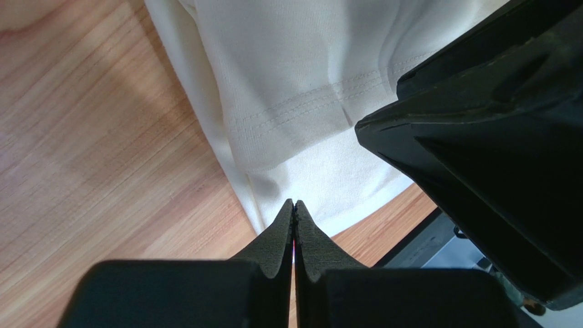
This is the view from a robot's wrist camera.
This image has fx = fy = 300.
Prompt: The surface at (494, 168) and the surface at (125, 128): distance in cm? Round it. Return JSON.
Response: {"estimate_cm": 12}

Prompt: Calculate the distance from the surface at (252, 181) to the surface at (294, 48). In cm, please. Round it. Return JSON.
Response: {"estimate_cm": 7}

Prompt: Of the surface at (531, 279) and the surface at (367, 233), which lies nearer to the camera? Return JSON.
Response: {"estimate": "surface at (531, 279)"}

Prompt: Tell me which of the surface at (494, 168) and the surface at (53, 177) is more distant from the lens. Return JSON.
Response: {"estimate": "surface at (53, 177)"}

